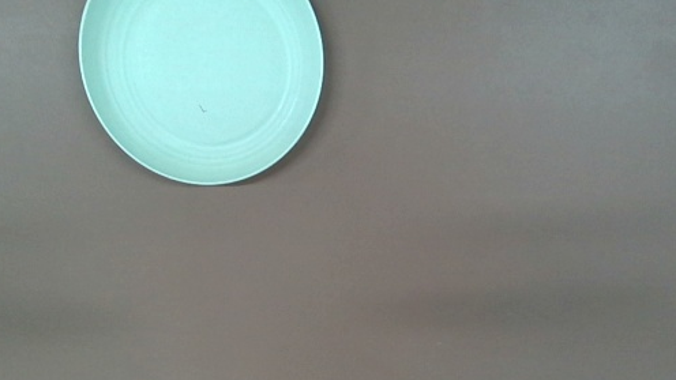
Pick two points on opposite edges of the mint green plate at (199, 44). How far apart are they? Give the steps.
True span ≈ 22.6 cm
Opposite edges: (81, 59), (322, 59)
Span in the image = 322 - 81 = 241 px
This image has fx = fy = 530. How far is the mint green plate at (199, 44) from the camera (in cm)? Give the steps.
Distance from the camera = focal length × true span / span in the image = 530 × 22.6 / 241 = 49.7 cm
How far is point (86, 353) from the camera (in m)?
0.600
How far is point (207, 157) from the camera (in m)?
0.531
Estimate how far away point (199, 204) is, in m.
0.552
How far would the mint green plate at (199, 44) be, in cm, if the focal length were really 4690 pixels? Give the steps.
Distance from the camera = focal length × true span / span in the image = 4690 × 22.6 / 241 = 439.8 cm
